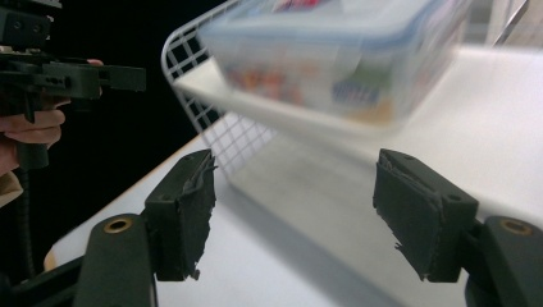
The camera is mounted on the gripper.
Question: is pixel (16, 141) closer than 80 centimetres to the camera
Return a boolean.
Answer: True

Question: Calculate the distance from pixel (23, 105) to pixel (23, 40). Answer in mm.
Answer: About 65 millimetres apart.

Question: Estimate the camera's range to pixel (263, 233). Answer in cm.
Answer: Close to 39.3 centimetres.

